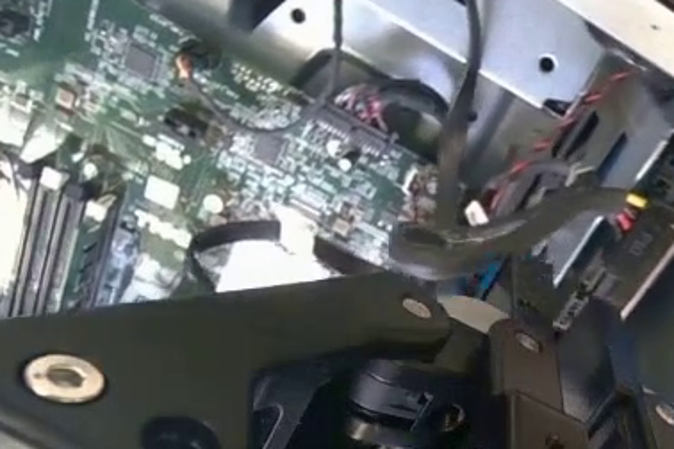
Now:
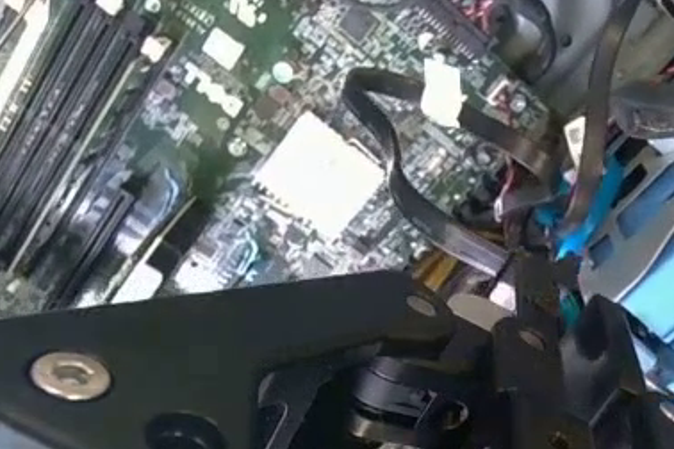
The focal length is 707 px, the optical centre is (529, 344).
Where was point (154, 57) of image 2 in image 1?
[99, 217]
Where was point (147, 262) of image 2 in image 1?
hidden
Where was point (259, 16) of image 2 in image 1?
[184, 158]
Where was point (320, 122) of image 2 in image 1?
[259, 239]
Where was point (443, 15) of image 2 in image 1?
[340, 123]
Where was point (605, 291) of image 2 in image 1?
hidden
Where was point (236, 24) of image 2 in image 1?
[166, 169]
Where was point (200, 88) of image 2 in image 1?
[152, 229]
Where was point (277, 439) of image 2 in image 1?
on the gripper
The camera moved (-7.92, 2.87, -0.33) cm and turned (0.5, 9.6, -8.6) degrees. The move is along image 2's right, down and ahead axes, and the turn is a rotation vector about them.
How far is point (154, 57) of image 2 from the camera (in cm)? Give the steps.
In image 1: (99, 217)
Lens distortion: small
Corrected for the turn = (99, 217) rotated by (-0.5, -9.6, 8.6) degrees = (-54, 127)
Disparity in x = -54 − 154 = -208 px
Pixels from centre = -54 − 529 = -583 px
Depth = (focal length × move right − pixels from centre × move ahead) / disparity = (707 × (-7.92) − (-583) × (-0.33)) / (-208) = (-5599.44 − 192.39) / (-208) = -5791.83 / (-208) = 27.8 cm
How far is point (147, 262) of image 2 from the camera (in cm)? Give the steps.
In image 1: hidden, so can't triangulate
Estimated depth ≈ 27.1 cm
